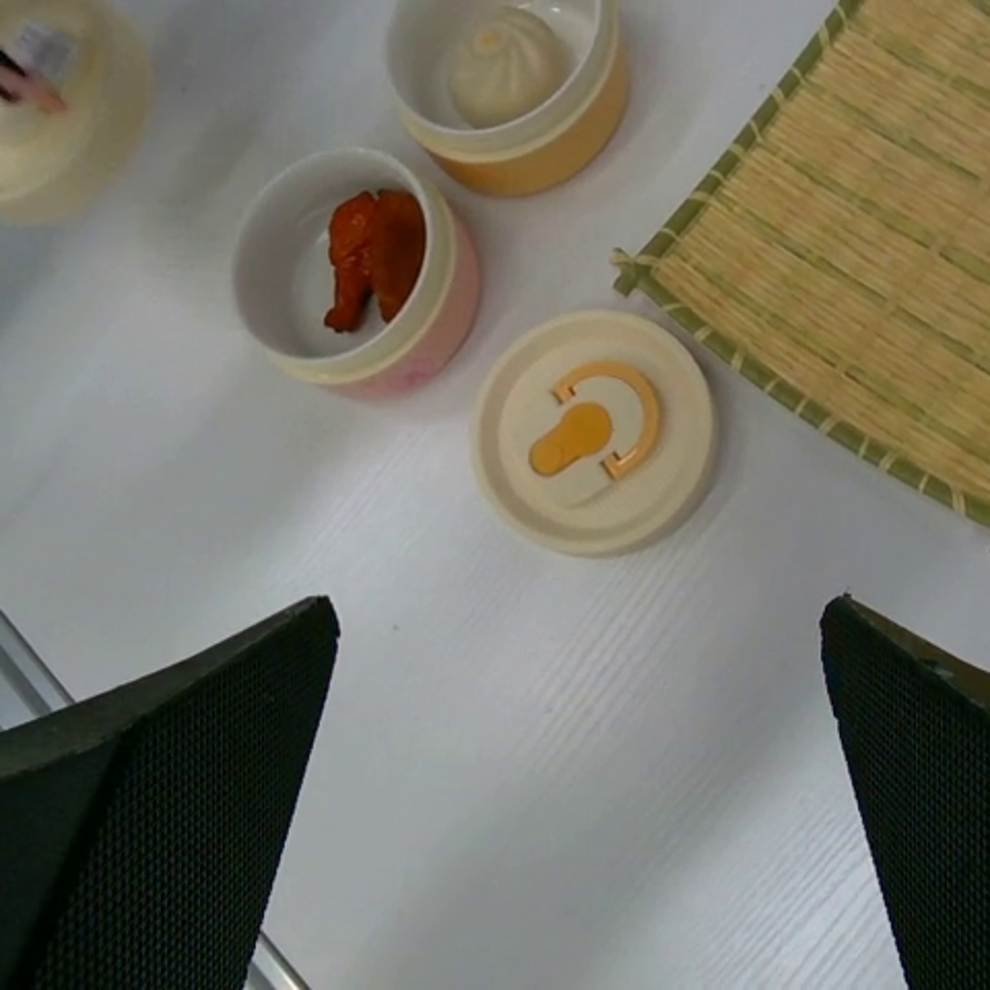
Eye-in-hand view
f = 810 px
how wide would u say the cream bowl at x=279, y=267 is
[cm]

Measured across, the cream bowl at x=279, y=267 comes to 12.1 cm.

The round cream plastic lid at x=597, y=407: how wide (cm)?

Measured across, the round cream plastic lid at x=597, y=407 comes to 11.4 cm.

